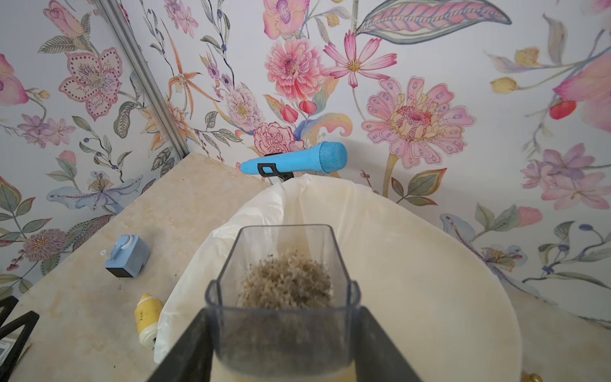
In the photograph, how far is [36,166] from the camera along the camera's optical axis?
530 mm

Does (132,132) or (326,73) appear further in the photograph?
(132,132)

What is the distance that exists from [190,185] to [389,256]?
658mm

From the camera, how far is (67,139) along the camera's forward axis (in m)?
0.566

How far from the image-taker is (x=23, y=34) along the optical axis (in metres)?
0.452

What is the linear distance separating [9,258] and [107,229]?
0.211 meters

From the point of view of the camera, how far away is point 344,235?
0.308 m

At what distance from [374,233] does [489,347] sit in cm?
12.7

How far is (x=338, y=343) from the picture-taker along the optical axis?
0.262 ft

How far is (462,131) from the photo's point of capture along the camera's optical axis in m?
0.373

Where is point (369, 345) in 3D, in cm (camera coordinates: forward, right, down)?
(8.0, 2.0, 4.5)

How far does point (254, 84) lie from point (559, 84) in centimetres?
45.1

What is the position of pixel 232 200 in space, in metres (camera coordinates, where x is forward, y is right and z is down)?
(0.699, -0.220, 0.024)

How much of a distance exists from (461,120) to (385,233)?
0.204m

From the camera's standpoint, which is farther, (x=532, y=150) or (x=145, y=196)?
(x=145, y=196)

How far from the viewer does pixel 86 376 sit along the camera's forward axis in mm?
430

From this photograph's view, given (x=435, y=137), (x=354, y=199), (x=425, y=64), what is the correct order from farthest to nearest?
(x=435, y=137) → (x=425, y=64) → (x=354, y=199)

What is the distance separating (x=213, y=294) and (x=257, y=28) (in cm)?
45.0

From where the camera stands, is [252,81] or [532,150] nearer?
[532,150]

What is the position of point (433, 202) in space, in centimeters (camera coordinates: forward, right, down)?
(47.2, 23.2, 1.8)

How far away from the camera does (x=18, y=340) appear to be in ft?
0.934

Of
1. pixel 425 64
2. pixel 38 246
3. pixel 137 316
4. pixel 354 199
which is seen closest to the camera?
pixel 354 199

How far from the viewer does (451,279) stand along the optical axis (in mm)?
255
